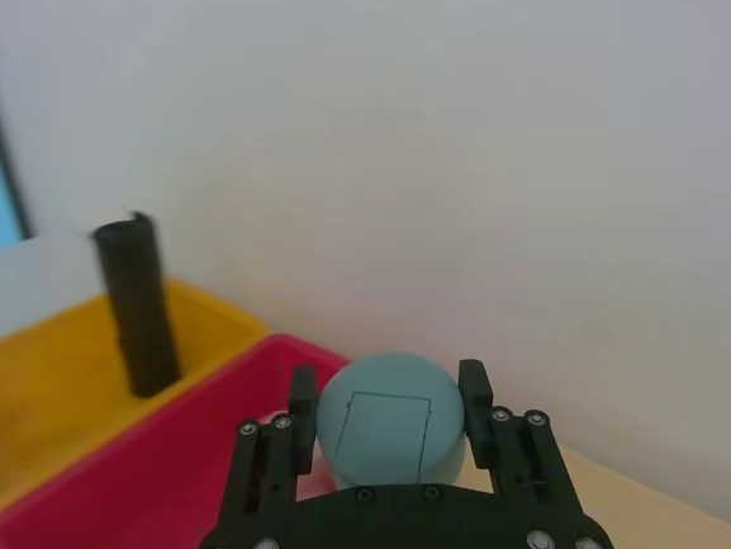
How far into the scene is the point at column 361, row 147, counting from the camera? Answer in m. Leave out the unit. 0.41
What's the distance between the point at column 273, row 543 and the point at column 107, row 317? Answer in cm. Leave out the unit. 41
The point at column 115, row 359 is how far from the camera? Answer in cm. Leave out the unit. 47
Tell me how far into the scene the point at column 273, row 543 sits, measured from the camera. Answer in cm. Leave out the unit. 10
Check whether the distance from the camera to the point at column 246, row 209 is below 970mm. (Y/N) Y.
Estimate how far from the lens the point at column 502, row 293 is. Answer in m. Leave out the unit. 0.38
